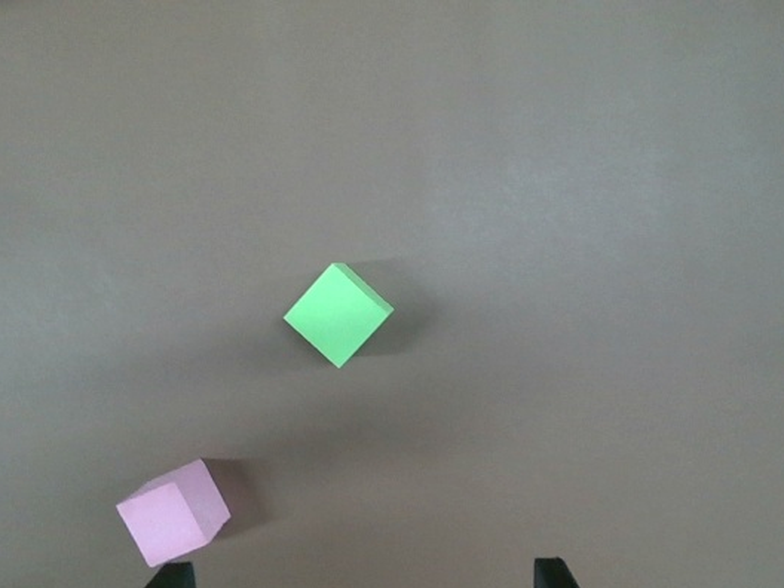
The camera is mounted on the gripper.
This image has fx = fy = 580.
Which would survive longer if the image were gradually cropped from the left: the green block at <339, 312> or the pink block at <174, 515>?
Answer: The green block
With the camera held level facing north, which way from centre lies the pink block at <174, 515>, east or west?
Answer: West
